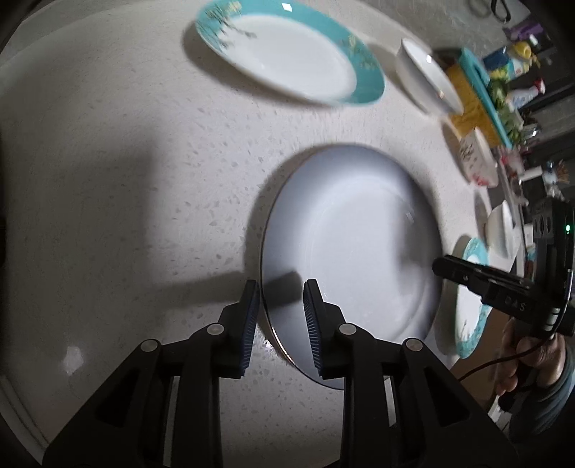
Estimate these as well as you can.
Prompt: Depth reading at the spot at pixel 253,158?
1: 10.5 cm 2: 15.7 cm
Response: 2: 15.7 cm

Prompt: Depth reading at the spot at pixel 217,330?
1: 25.9 cm 2: 14.2 cm 3: 7.8 cm 4: 4.3 cm
Response: 3: 7.8 cm

Prompt: Depth reading at the spot at pixel 377,270?
1: 11.5 cm 2: 18.6 cm
Response: 2: 18.6 cm

Prompt: Depth reading at the spot at pixel 160,262?
1: 22.3 cm 2: 12.3 cm 3: 6.7 cm 4: 40.7 cm
Response: 2: 12.3 cm

Prompt: Depth reading at the spot at pixel 405,232?
1: 20.8 cm 2: 41.1 cm
Response: 1: 20.8 cm

